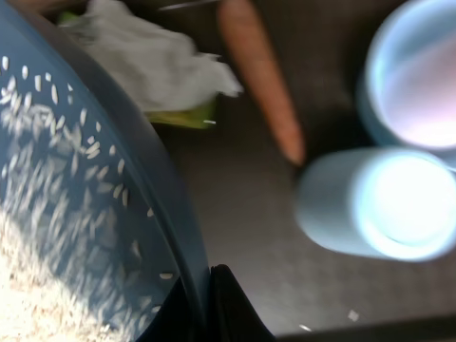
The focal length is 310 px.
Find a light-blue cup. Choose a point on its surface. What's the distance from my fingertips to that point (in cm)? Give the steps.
Where the fingertips would meet: pixel (199, 281), depth: about 9.5 cm
Light-blue cup: pixel (383, 209), depth: about 15.1 cm
Ahead = object depth - fingertip depth = 15.1 - 9.5 = 5.6 cm
Right of the fingertips: about 9.0 cm
Down from the fingertips: about -1.5 cm
Distance = sqrt(ahead^2 + right^2 + down^2) = sqrt(5.6^2 + 9.0^2 + (-1.5)^2) = 10.7 cm
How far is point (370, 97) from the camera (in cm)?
22.2
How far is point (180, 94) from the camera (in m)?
0.214
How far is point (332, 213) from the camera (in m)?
0.176
